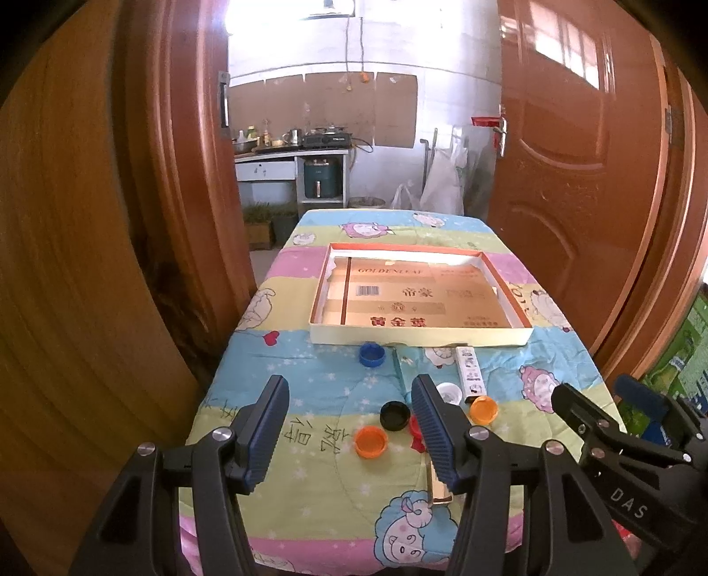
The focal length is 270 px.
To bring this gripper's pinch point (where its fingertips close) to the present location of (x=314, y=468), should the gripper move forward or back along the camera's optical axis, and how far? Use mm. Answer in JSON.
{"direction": "forward", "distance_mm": 82}

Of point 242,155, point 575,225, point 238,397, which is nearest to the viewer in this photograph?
point 238,397

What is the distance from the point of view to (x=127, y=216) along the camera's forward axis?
211 mm

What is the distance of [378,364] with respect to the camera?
12.14 inches

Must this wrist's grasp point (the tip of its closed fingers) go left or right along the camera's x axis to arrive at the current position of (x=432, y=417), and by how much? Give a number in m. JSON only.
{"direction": "right", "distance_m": 0.029}

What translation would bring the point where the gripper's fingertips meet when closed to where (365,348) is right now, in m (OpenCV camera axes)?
(0.016, 0.011, 0.187)

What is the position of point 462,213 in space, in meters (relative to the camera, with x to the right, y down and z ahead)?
(0.677, -0.592, 1.498)

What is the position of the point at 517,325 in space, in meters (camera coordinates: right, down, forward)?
(0.243, 0.023, 0.347)

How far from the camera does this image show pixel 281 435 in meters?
0.24

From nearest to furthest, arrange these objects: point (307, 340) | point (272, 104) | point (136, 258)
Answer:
1. point (136, 258)
2. point (307, 340)
3. point (272, 104)

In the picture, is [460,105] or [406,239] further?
[460,105]

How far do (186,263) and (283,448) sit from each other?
0.22 meters

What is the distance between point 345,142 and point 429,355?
5.289ft

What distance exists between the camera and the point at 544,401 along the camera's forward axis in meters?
0.25

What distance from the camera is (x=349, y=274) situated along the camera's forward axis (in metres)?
0.47

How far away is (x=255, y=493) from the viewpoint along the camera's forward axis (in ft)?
0.61

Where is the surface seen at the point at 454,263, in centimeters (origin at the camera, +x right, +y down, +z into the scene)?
(19.8, -9.0, 49.4)

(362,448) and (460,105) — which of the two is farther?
(460,105)

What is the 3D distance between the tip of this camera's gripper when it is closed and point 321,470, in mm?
137

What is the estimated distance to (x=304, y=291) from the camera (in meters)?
0.43

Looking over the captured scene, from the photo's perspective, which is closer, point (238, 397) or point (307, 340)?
point (238, 397)

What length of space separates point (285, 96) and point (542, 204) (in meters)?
2.04

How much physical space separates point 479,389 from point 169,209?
382mm

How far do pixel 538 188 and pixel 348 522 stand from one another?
1.03m

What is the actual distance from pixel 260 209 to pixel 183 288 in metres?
1.96

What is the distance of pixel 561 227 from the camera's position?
624 mm

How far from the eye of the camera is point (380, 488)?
0.20m
